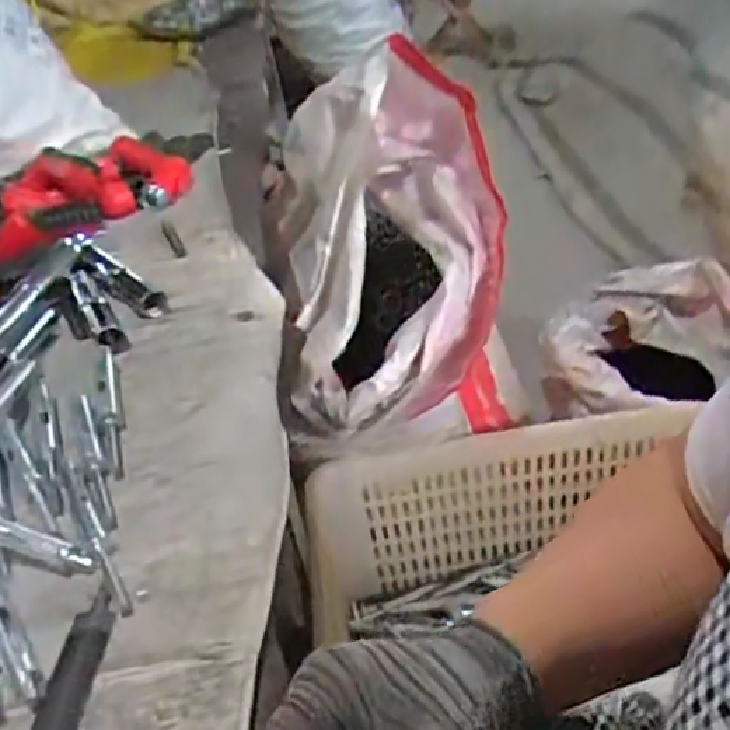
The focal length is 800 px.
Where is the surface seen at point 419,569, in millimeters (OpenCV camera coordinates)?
(77, 289, 1121)

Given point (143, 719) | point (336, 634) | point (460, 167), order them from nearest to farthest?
point (143, 719) → point (460, 167) → point (336, 634)

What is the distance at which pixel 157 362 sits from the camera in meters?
0.71

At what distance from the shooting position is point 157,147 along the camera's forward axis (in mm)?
994

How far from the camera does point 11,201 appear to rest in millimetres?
970

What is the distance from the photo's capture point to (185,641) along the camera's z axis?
1.571 ft

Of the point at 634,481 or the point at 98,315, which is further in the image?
the point at 98,315

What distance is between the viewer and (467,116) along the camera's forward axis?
918 millimetres

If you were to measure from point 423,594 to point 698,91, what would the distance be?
1.29 m

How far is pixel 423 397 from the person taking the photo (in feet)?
2.90

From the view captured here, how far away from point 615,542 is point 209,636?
244mm

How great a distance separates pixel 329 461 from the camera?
1.01 metres

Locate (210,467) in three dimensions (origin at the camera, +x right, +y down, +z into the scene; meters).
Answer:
(-0.113, 0.075, 0.588)

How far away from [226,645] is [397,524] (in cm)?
61.3

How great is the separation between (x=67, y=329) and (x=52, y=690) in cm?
39.2

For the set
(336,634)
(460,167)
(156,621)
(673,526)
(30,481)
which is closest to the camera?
(673,526)

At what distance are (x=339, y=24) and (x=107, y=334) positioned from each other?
58.04 inches

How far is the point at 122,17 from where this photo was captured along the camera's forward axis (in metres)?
1.33

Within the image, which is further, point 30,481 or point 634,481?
point 30,481

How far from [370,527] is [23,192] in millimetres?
598

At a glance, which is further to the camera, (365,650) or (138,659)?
(138,659)

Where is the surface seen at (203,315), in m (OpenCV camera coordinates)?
(-0.150, -0.046, 0.753)

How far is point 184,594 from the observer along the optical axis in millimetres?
506
